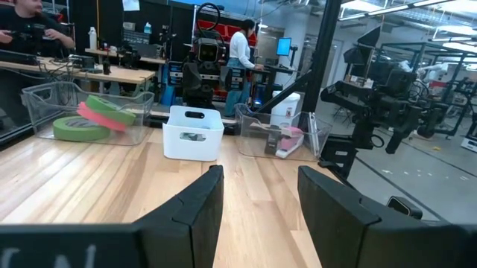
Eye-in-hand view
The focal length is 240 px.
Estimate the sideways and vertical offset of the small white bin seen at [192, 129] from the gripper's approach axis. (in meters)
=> Left 0.116 meters / down 0.112 meters
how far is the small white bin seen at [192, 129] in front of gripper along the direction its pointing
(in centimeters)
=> About 40.4 centimeters
